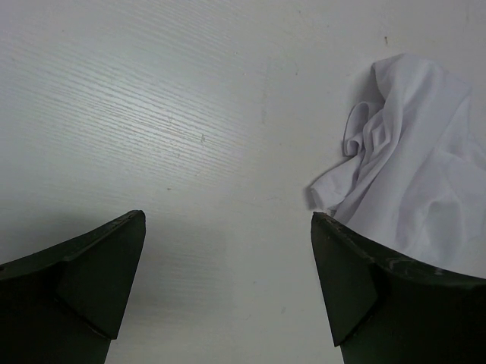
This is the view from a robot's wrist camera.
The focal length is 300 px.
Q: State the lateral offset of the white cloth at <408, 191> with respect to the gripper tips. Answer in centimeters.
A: 18.1 centimeters to the right
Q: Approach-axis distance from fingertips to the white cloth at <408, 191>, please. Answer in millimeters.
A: 107 millimeters
